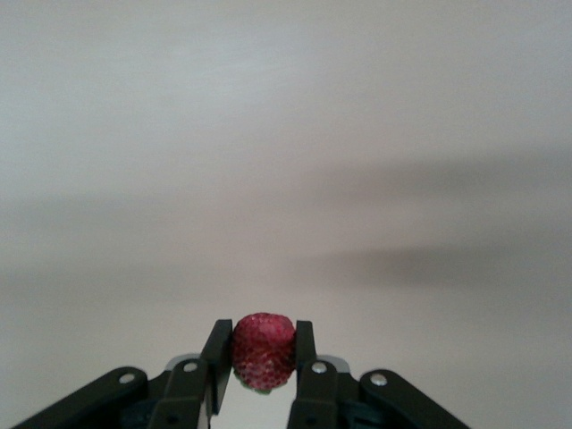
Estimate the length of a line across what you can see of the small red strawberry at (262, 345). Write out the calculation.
Actual size ~ 3.1 cm
Endpoints: (261, 390), (263, 313)
Size in pixels = sqrt((263 - 261)**2 + (390 - 313)**2) = 77 px
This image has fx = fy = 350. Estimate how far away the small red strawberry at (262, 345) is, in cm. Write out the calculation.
Distance from the camera = focal length * actual size / size in pixels = 350 * 3.1 / 77 = 14.1 cm
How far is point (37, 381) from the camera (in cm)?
41.3
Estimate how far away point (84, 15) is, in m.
0.289
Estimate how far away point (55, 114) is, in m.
0.318
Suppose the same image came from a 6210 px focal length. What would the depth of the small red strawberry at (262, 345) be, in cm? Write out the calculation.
Distance from the camera = focal length * actual size / size in pixels = 6210 * 3.1 / 77 = 250.0 cm
